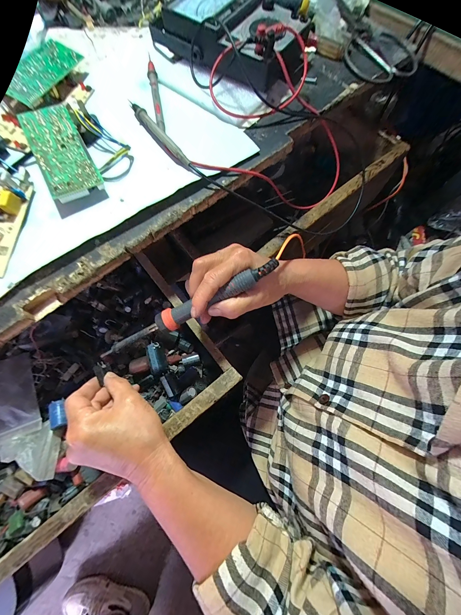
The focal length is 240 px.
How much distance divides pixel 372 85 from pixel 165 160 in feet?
1.068

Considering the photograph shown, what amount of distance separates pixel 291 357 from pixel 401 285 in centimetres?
18.7

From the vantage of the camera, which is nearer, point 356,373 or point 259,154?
point 356,373

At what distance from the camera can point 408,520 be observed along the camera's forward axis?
0.541ft

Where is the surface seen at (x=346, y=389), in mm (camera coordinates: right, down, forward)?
(125, 89, 264)

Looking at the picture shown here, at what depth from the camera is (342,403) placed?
25.7 cm

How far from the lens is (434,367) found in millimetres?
192

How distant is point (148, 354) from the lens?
0.349 metres

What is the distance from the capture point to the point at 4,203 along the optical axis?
25.1 centimetres

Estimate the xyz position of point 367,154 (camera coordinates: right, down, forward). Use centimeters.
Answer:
(25.6, -28.5, 45.8)

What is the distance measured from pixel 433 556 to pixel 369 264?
0.928ft

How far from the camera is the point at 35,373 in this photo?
0.329 meters

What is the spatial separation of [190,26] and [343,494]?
52.4 cm

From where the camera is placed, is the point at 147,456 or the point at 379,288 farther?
the point at 379,288

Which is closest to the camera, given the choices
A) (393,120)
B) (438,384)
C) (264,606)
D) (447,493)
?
(447,493)

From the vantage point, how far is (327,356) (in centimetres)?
30.6

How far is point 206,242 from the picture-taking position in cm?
46.1

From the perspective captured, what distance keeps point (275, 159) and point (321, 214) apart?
108 millimetres

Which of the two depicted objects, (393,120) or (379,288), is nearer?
(379,288)

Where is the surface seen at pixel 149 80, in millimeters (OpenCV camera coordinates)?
(-107, -300, 323)

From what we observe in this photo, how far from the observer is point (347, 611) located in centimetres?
17.7

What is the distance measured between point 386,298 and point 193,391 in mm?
291

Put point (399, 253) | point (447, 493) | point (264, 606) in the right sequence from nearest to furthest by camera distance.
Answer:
point (447, 493), point (264, 606), point (399, 253)
